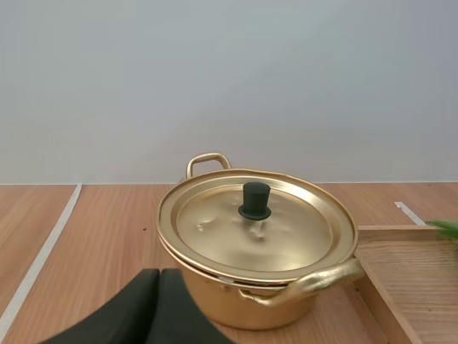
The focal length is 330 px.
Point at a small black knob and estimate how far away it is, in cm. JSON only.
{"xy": [254, 209], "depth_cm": 27.6}
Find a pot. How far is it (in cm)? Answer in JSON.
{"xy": [260, 240], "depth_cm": 25.7}
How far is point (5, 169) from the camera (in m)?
0.48
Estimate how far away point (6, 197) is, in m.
0.46
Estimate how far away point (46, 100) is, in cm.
42.9
